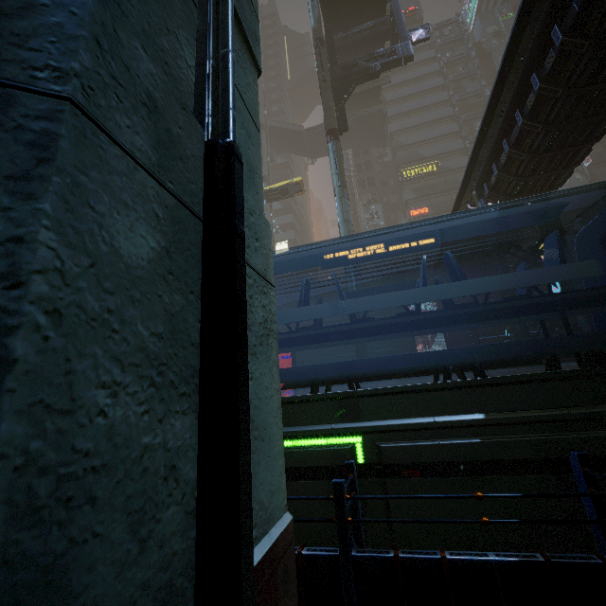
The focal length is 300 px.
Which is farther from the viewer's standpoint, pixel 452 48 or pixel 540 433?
pixel 452 48

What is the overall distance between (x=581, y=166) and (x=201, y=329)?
5936 centimetres

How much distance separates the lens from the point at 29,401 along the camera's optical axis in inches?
29.3

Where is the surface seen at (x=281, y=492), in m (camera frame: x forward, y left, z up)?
(2.14, 0.15, -1.34)

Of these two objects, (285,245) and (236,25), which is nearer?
(236,25)

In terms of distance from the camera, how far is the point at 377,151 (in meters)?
48.7

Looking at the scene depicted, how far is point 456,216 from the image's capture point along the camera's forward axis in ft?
18.8

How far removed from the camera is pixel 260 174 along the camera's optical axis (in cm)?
304

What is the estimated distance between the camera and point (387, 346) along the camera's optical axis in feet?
91.3

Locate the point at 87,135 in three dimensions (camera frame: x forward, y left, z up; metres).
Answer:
(1.03, 0.74, 0.57)

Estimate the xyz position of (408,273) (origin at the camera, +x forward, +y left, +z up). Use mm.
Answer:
(29469, -10268, 2901)

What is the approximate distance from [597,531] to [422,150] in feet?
160

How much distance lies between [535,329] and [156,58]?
3102 centimetres

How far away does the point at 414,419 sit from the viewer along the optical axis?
3.99 m

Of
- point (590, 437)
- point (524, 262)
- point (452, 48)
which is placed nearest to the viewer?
point (590, 437)

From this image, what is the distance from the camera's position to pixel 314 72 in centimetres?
6338

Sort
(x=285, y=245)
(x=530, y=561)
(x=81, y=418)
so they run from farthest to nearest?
(x=285, y=245), (x=530, y=561), (x=81, y=418)

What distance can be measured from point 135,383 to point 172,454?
34 cm

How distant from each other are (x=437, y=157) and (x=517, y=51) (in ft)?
121

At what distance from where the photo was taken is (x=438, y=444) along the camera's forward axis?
3.83m

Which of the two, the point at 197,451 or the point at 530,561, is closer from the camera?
the point at 197,451

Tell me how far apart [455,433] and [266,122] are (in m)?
50.2

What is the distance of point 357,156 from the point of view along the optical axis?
156ft
